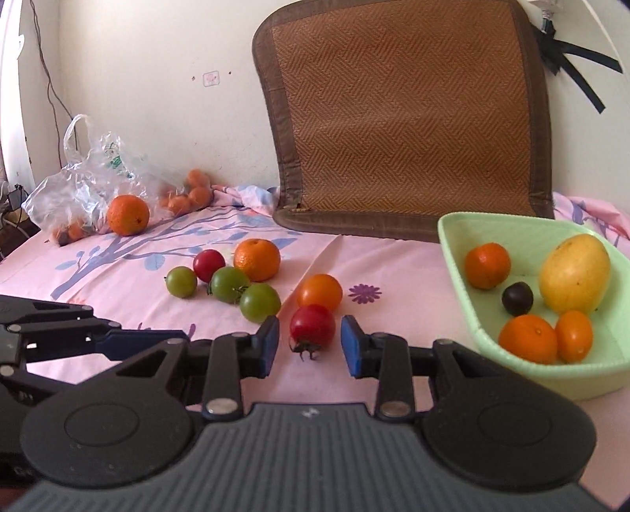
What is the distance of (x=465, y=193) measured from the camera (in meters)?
0.336

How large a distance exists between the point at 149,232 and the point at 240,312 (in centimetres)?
26.7

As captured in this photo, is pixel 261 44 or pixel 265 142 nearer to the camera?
pixel 261 44

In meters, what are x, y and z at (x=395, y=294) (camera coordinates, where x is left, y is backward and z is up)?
(-0.068, -0.222, -0.033)

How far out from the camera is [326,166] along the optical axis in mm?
408

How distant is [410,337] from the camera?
0.178m

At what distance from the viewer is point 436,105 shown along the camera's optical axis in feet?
0.996

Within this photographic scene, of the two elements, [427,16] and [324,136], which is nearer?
[427,16]

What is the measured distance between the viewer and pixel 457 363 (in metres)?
0.079

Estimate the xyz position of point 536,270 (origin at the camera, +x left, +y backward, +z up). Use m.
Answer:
(-0.208, -0.208, -0.017)

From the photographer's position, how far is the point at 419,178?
0.358 m

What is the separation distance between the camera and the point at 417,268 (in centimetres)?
25.4

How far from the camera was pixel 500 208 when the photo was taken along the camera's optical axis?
31.2cm

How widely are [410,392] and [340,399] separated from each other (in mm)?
93

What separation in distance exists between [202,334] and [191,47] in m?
0.469

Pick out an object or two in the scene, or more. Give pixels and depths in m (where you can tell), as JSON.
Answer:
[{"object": "green basket", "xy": [453, 244]}, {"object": "woven brown mat", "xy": [405, 118], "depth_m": 0.325}, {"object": "mandarin", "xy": [256, 259], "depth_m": 0.243}, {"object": "yellow fruit", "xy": [573, 271]}, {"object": "orange tomato", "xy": [319, 292], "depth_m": 0.195}, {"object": "plastic bag", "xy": [78, 177], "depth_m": 0.423}]

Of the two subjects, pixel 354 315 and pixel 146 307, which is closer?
pixel 354 315

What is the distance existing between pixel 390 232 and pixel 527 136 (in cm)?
22.4
